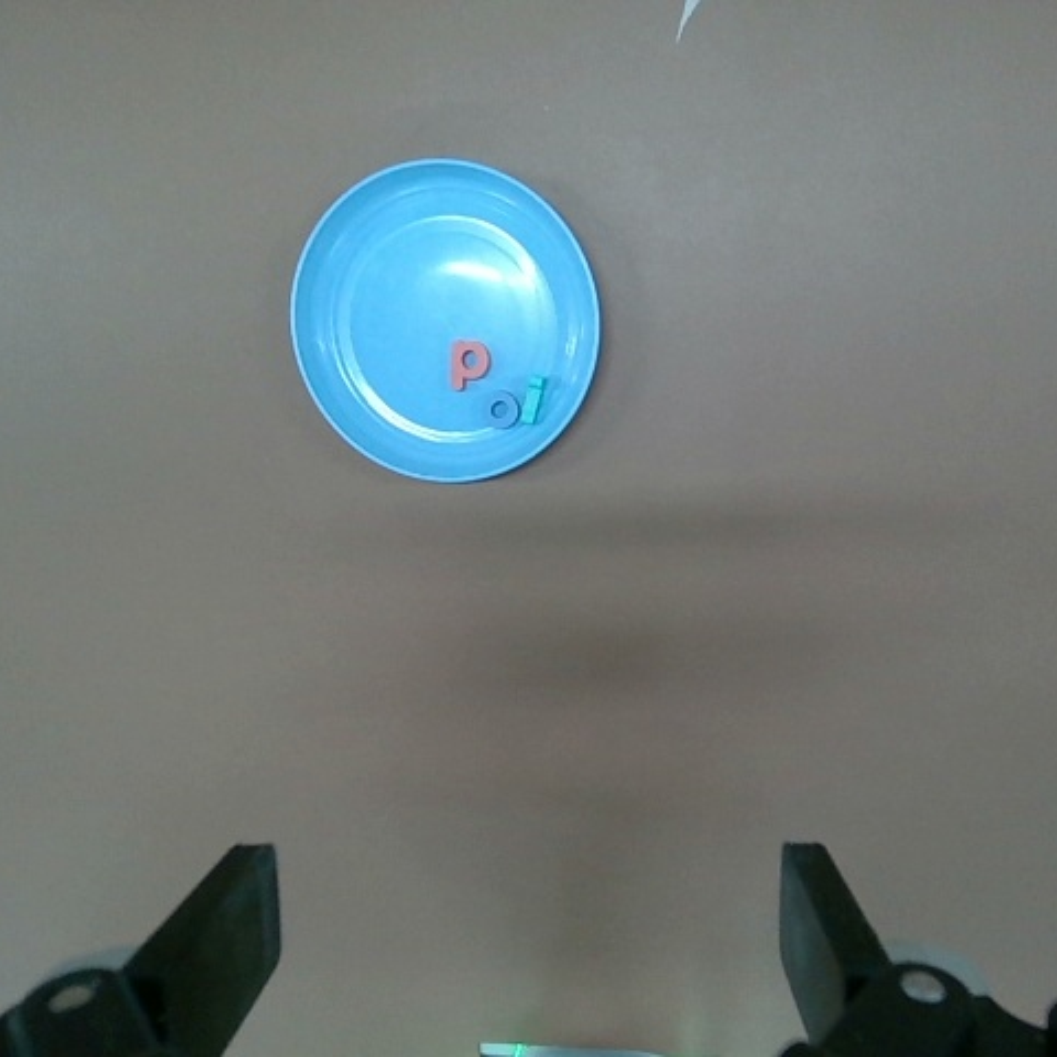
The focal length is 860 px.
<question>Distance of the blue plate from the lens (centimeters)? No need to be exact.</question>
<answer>Maybe 55cm.</answer>
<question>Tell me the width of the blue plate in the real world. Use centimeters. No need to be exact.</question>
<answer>Just about 20cm.</answer>
